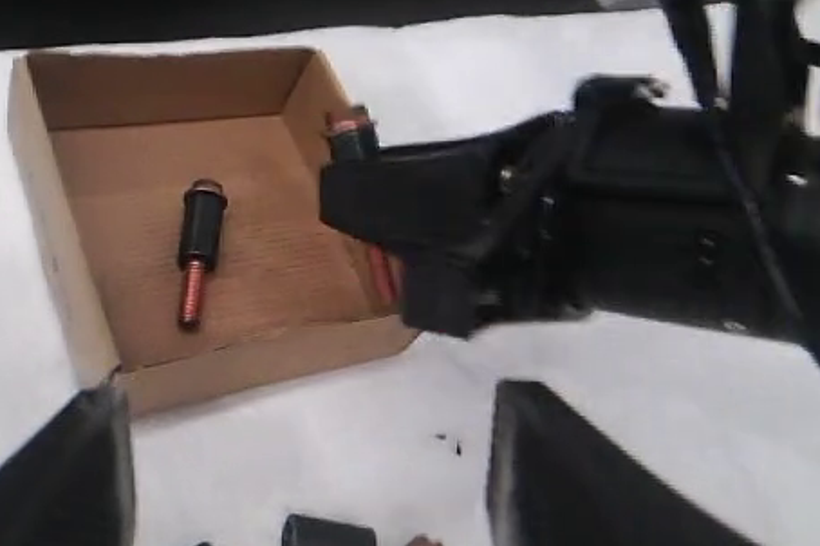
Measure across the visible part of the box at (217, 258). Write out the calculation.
True span ≈ 16.2 cm
Edges: (165, 56), (250, 385)
Span in pixels = √((250 − 165)² + (385 − 56)²) = 340 px
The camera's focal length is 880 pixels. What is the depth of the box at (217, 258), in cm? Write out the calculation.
Depth = focal length × true span / span in pixels = 880 × 16.2 / 340 = 41.9 cm
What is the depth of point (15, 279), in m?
0.377
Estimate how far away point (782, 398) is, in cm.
48.5
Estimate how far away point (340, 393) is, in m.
0.397
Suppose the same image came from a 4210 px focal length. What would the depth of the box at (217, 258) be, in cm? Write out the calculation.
Depth = focal length × true span / span in pixels = 4210 × 16.2 / 340 = 200.6 cm
